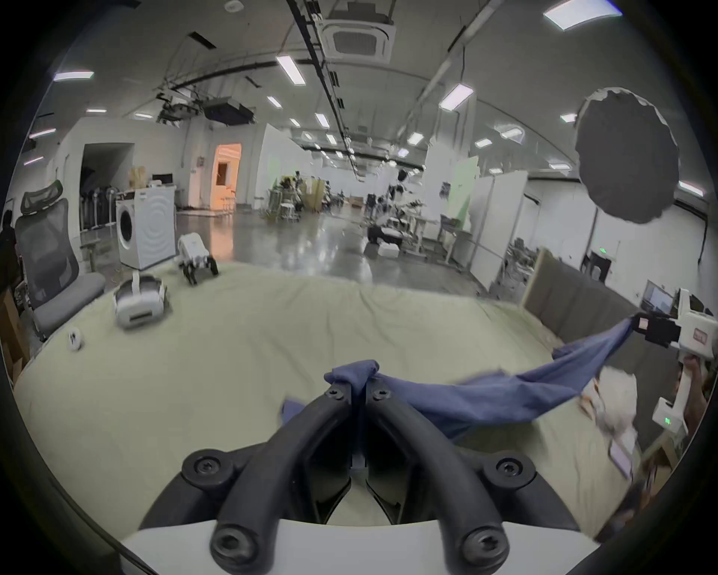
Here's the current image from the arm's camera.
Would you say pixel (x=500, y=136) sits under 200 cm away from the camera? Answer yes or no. no
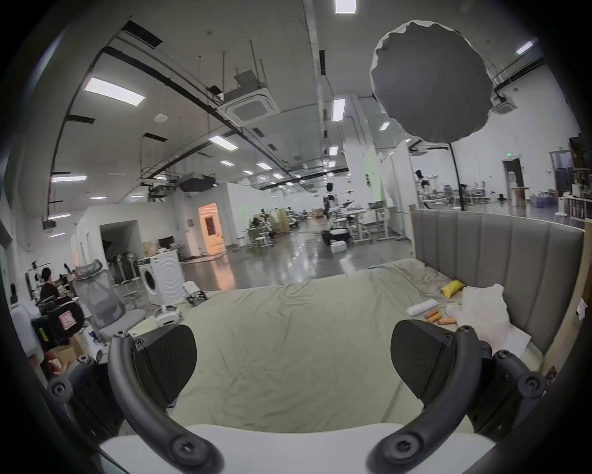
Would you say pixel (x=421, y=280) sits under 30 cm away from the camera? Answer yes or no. no
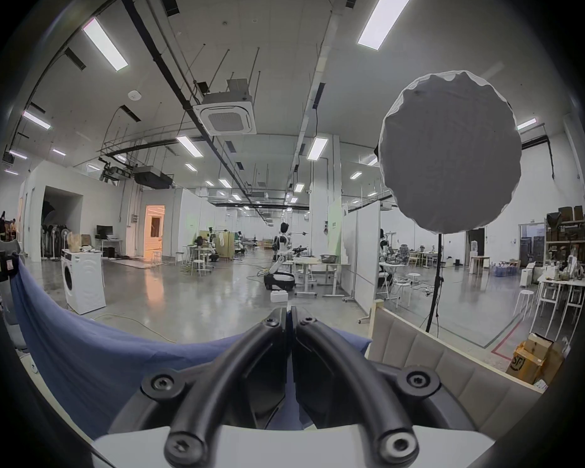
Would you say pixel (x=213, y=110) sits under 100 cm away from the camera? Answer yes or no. no
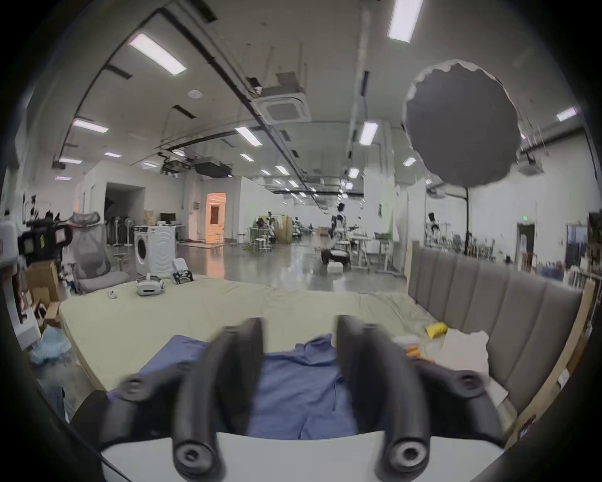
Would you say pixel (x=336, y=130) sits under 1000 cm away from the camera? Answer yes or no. yes
